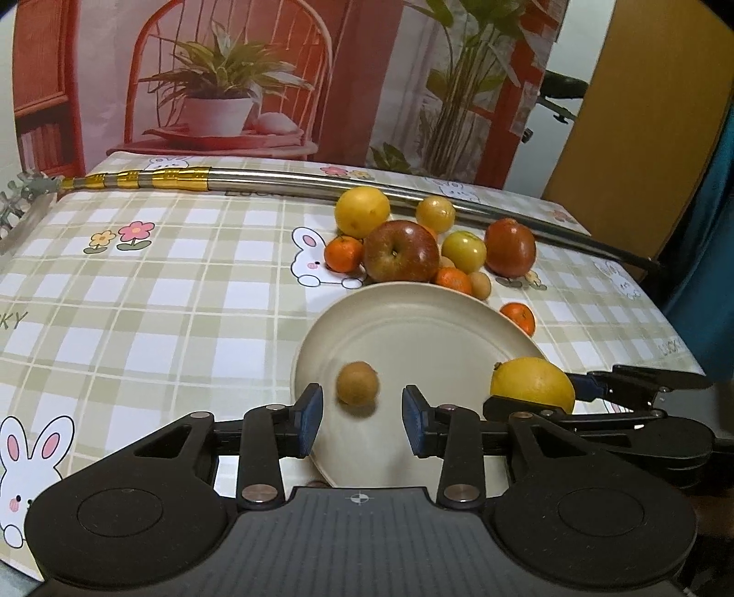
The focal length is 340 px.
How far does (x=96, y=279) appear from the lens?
0.230 meters

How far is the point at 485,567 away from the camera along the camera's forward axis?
4.0 centimetres

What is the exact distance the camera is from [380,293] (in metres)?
0.256

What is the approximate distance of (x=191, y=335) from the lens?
0.219 meters

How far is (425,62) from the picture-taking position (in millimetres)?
554

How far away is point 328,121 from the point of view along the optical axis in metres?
0.619

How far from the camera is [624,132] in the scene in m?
0.467

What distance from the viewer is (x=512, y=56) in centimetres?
55.3

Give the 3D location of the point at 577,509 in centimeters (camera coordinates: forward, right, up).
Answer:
(4.8, 4.2, -3.9)

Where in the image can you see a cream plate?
[413,299]

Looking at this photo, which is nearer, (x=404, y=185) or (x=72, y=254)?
(x=72, y=254)

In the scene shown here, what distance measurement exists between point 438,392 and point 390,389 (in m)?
0.034

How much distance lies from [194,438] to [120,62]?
719mm

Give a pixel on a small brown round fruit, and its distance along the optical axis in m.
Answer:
(358,390), 0.192 m

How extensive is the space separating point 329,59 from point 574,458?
69.2 centimetres

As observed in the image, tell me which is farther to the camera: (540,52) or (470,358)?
(540,52)

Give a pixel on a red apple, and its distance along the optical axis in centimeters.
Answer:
(401, 253), 26.4 centimeters

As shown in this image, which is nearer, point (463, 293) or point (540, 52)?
point (463, 293)

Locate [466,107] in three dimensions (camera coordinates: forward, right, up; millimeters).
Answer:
(639, 234, 447)

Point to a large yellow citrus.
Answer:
[532,383]

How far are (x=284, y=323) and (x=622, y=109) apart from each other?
2.445 feet
